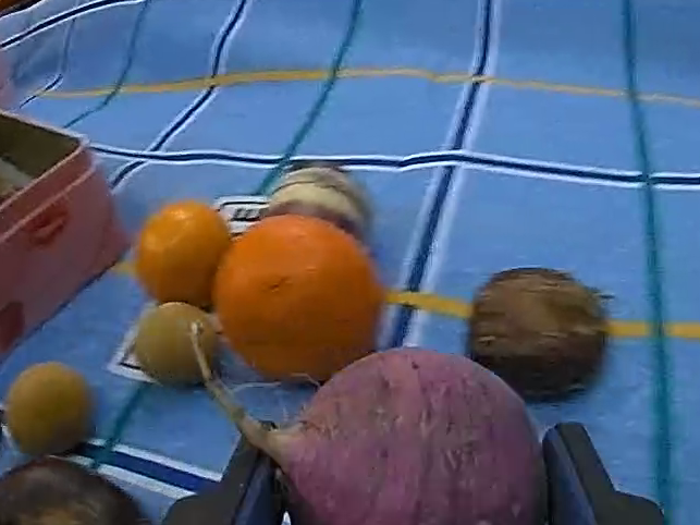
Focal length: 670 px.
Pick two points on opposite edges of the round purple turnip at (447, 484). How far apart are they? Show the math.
Actual span: about 4.2 cm
Endpoints: (290, 515), (544, 465)
Span in the image = sqrt((544 - 290)^2 + (515 - 465)^2) = 259 px
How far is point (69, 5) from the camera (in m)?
0.445
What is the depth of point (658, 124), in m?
0.279
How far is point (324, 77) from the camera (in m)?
0.346
